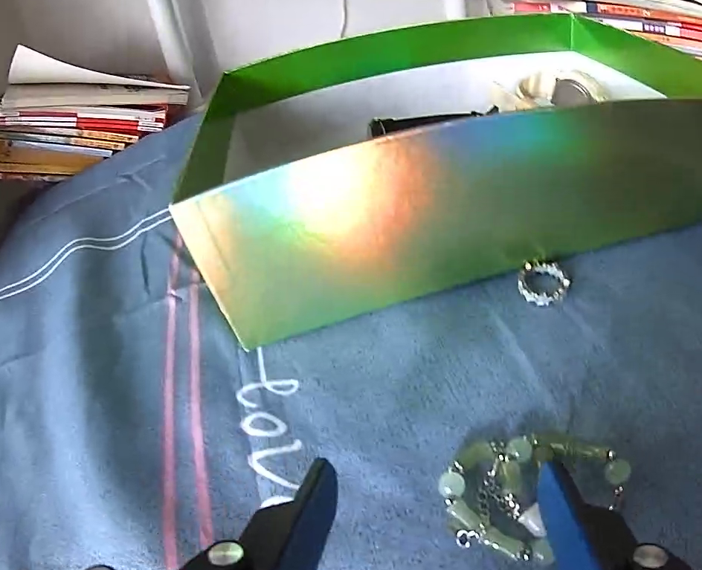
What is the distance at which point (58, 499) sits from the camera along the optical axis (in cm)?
15.5

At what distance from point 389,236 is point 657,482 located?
123 millimetres

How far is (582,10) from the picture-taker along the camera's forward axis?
347 millimetres

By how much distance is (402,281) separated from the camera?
0.582 ft

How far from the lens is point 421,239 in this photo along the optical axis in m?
0.166

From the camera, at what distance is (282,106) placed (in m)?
0.314

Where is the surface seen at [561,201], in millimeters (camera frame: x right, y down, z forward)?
(81, -35, 164)

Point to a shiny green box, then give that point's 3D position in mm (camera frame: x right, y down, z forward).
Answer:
(471, 206), at (43, -29, 160)

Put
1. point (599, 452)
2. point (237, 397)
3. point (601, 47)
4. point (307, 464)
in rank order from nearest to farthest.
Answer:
point (599, 452), point (307, 464), point (237, 397), point (601, 47)

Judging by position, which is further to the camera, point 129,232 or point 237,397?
point 129,232

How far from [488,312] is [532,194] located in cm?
5.0

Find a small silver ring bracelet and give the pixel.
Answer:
(542,284)

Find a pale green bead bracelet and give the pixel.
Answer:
(508, 496)

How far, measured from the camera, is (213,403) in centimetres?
17.4

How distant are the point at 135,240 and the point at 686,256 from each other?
1.082 ft

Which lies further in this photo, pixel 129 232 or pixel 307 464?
pixel 129 232

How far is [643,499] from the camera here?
4.13 inches

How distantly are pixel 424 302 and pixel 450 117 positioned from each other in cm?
14.0

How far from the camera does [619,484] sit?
111 mm

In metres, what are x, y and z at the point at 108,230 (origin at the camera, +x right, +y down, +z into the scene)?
(-0.192, -0.048, 0.323)
